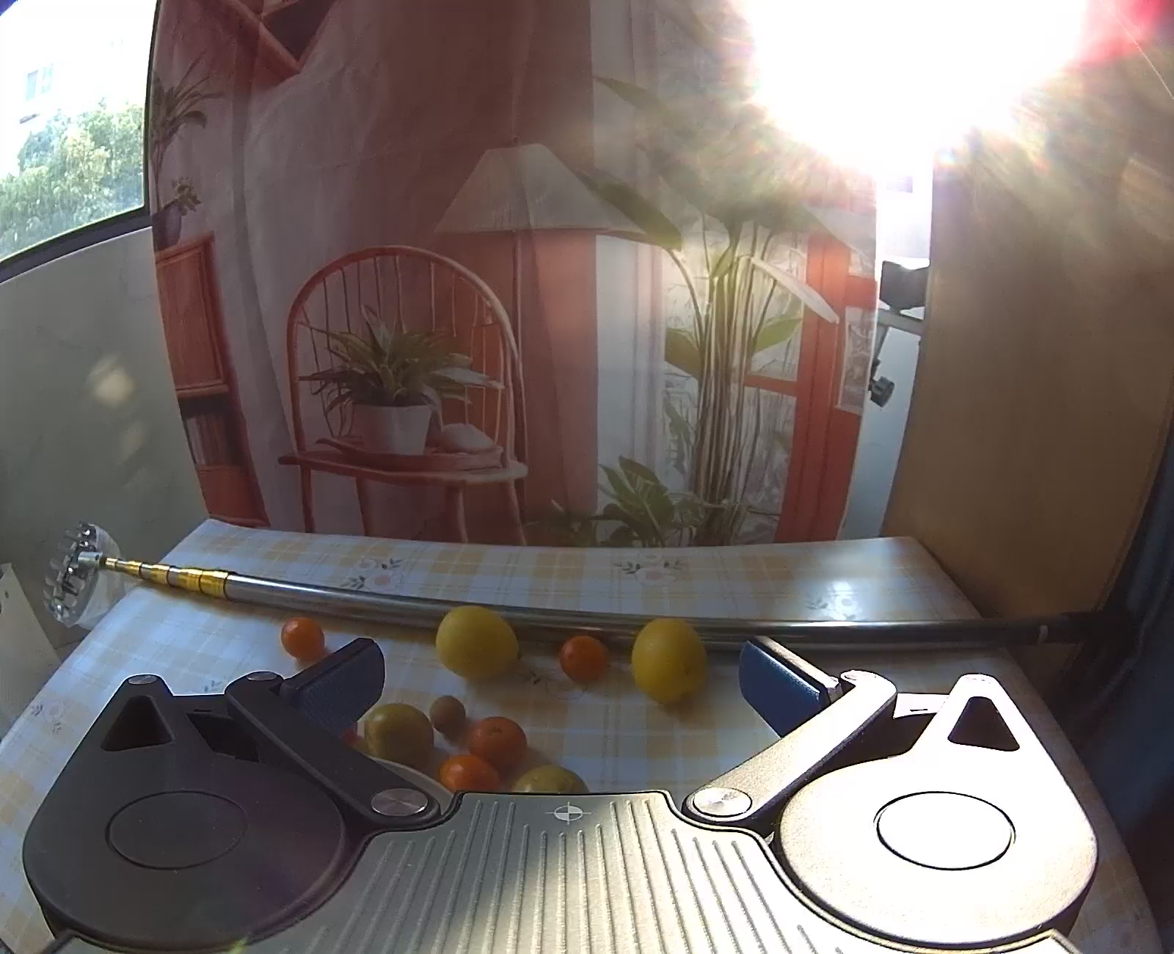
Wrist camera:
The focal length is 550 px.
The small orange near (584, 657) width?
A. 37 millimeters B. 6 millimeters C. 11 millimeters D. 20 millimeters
A
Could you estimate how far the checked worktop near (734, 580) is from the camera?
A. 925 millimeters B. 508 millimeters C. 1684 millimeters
B
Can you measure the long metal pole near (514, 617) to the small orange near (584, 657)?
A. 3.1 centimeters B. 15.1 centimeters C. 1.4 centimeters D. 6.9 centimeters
D
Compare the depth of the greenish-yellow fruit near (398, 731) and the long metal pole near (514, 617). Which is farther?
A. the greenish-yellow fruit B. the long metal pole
B
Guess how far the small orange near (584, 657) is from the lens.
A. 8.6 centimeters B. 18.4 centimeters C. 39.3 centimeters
C
